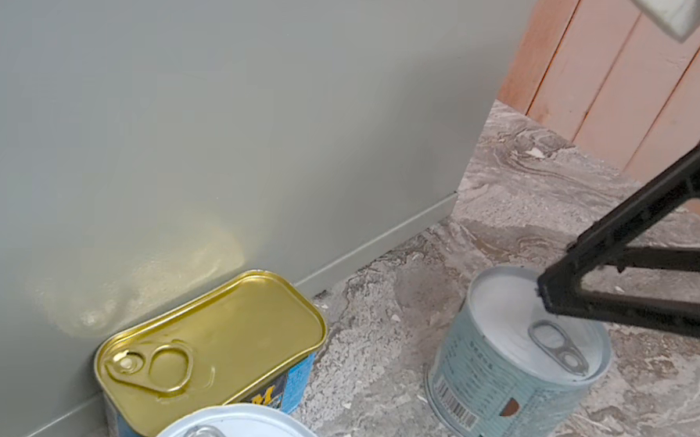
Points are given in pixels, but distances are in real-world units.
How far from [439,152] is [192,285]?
20.1 cm

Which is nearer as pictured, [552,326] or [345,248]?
[552,326]

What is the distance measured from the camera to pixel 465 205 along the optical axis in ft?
1.513

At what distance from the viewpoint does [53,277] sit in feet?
0.574

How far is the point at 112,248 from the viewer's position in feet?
0.619

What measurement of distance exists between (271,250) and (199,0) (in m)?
0.127

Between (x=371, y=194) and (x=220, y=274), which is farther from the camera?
(x=371, y=194)

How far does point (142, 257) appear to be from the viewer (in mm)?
203

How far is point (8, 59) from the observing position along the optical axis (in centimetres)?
13.6

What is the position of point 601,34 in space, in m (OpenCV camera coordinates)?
(0.283, -0.189, 0.658)

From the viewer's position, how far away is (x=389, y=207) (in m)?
0.354

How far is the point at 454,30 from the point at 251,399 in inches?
8.15

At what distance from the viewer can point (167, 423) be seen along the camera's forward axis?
18.9cm

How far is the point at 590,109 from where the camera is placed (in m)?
0.682

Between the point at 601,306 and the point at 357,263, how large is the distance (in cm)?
17.5

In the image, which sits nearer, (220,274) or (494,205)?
(220,274)

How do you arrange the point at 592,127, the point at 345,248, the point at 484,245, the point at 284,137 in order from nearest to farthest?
the point at 284,137 < the point at 345,248 < the point at 484,245 < the point at 592,127

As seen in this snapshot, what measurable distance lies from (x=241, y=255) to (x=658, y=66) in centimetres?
56.3

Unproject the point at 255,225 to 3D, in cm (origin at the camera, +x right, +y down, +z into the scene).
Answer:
(-4.6, 0.5, 24.9)

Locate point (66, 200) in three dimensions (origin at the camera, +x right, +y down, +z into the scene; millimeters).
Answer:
(-91, -5, 166)

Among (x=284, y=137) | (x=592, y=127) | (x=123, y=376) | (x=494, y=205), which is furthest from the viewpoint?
(x=592, y=127)

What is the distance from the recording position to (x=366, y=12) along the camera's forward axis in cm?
23.6

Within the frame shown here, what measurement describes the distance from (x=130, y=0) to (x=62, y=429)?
0.165m
